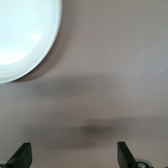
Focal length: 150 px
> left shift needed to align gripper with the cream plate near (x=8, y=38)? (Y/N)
Y.
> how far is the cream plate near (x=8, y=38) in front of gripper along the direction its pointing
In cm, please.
Roughly 7.1 cm.
